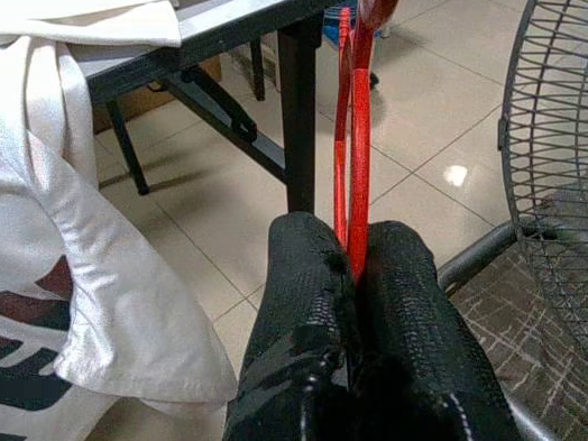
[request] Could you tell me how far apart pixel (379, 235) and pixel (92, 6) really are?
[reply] 7.8 inches.
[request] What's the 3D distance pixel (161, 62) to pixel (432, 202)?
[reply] 37.9 inches.
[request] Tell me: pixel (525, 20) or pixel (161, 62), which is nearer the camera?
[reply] Pixel (161, 62).
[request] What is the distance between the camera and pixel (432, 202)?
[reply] 43.2 inches.
